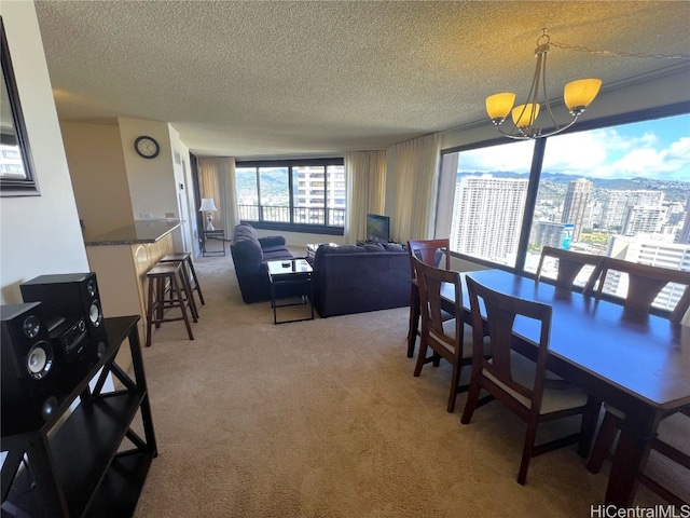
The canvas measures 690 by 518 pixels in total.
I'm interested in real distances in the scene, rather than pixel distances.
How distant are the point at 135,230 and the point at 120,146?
7.54 feet

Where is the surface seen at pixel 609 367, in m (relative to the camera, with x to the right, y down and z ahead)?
(1.13, 0.46, 1.21)

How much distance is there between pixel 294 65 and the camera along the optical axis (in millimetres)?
1981

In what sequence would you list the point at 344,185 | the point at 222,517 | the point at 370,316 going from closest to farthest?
the point at 222,517
the point at 370,316
the point at 344,185

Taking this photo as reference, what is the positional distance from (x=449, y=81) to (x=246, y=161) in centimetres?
648

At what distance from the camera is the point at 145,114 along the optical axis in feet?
11.2

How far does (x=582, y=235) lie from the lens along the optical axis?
2.75 metres

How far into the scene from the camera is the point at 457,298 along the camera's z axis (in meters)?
1.71

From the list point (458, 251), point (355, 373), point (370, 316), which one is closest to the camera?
point (355, 373)

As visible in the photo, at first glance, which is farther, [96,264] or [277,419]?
[96,264]

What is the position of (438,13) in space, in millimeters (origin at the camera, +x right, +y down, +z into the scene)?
(457, -1201, 1390)

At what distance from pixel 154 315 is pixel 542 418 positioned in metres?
3.33

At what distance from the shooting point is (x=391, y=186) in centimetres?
563

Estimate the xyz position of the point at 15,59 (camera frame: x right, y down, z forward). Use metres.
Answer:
(-1.35, -0.81, 1.16)

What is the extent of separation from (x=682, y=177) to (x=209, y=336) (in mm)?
4106

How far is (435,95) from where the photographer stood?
261 cm

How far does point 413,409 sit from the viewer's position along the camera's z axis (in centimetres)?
192

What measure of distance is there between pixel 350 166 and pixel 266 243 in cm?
269

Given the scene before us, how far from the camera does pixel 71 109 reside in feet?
10.7

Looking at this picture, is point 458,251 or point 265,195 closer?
point 458,251

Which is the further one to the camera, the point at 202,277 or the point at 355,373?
the point at 202,277

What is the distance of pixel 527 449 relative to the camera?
1.41 metres

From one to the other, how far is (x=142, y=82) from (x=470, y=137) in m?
3.65
